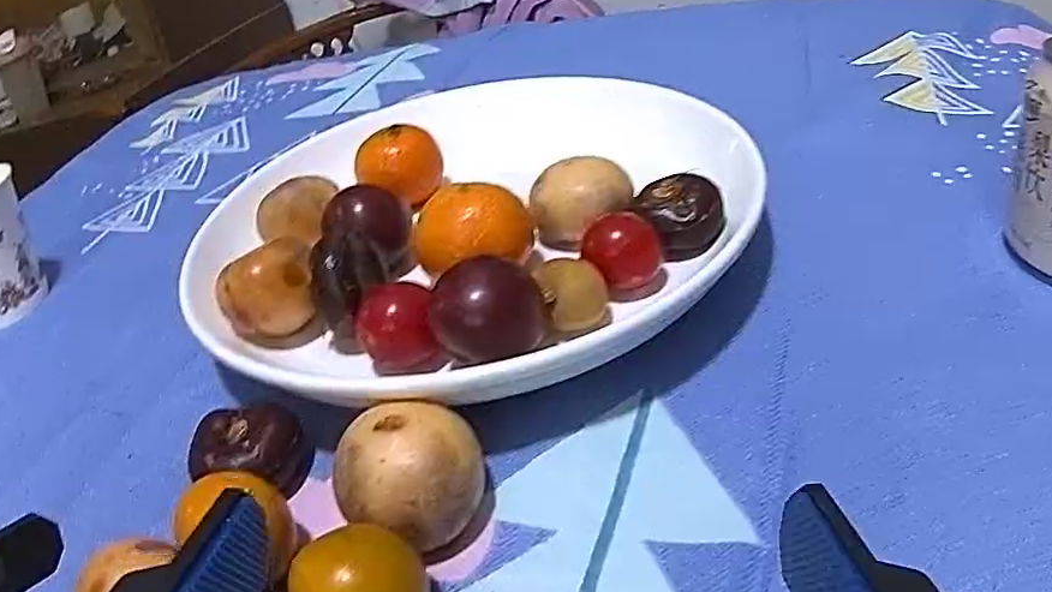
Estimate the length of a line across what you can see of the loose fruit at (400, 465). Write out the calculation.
Physical span: about 4.5 cm
Edge pixels: (340, 438), (482, 502)
Apparent span = sqrt((482 - 340)^2 + (502 - 438)^2) = 156 px
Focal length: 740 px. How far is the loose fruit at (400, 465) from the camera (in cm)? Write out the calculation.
Depth = focal length * physical span / apparent span = 740 * 4.5 / 156 = 21.3 cm
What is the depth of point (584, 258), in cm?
27.6
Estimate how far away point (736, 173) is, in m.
0.31
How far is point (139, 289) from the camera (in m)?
0.38
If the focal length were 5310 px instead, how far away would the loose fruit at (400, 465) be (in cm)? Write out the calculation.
Depth = focal length * physical span / apparent span = 5310 * 4.5 / 156 = 153.2 cm
